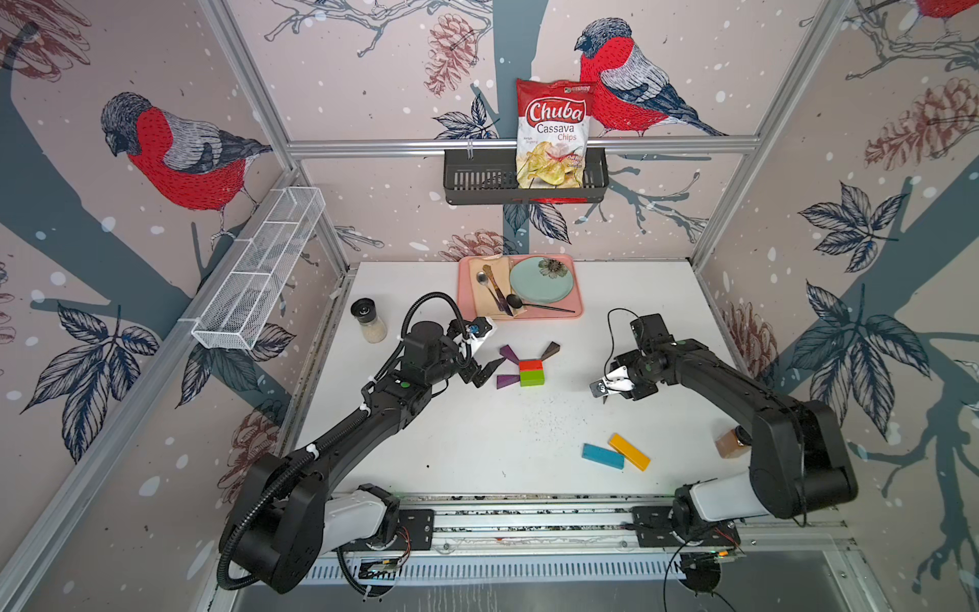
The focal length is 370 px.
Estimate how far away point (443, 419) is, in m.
0.903
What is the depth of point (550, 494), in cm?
80.5
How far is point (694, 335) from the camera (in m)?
1.062
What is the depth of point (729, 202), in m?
1.071
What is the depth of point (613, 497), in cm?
80.8
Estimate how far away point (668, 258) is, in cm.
127.8
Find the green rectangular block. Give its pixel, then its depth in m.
(527, 376), 0.948 m
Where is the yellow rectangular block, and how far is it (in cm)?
(628, 451), 84.4 cm
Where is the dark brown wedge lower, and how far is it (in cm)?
(553, 348), 99.3 cm
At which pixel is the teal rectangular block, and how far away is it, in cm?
(594, 453), 84.1 cm
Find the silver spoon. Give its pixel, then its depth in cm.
(482, 277), 116.8 cm
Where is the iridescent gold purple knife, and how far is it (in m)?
(487, 270), 1.206 m
